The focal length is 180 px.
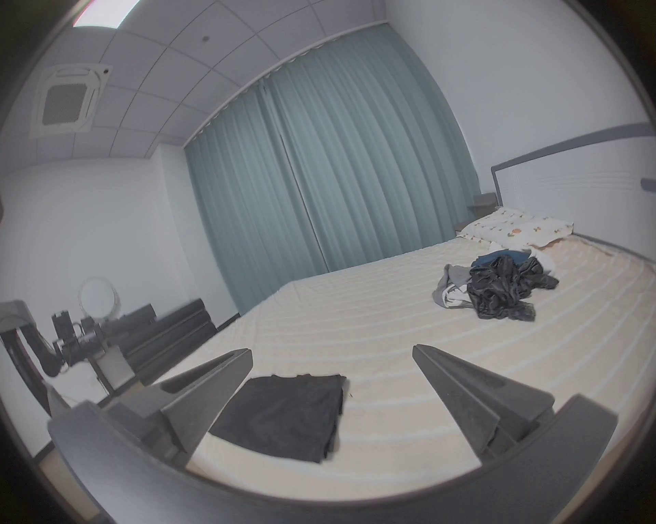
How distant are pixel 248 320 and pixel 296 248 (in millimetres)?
1043

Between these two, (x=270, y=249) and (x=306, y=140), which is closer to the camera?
(x=306, y=140)

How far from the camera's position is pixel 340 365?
1.469 ft

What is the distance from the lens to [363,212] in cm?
161.7

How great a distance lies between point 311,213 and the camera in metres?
1.762

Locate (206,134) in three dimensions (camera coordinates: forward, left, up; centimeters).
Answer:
(185.1, 170.0, 180.5)

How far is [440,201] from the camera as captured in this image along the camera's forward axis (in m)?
1.393

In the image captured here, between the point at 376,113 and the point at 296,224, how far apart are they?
1.358 m

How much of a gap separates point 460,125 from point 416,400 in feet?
6.479

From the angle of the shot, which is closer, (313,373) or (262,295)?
(313,373)

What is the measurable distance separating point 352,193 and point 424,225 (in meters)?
0.730

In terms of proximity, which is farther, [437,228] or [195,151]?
[195,151]

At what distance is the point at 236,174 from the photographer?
1882mm

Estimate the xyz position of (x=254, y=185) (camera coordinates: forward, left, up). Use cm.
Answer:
(185.0, 83.7, 88.5)

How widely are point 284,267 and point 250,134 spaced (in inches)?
64.20

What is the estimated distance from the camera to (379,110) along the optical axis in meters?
1.294

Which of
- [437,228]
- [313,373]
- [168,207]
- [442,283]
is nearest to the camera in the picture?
[313,373]

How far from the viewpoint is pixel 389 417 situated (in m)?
0.256

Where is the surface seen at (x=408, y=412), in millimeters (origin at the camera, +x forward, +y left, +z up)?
(252, -150, -279)

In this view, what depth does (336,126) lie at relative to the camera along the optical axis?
4.740ft

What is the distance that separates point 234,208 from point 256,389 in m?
2.126

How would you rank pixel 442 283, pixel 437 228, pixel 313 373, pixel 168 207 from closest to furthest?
pixel 313 373 < pixel 442 283 < pixel 437 228 < pixel 168 207

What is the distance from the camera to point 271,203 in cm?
184.9
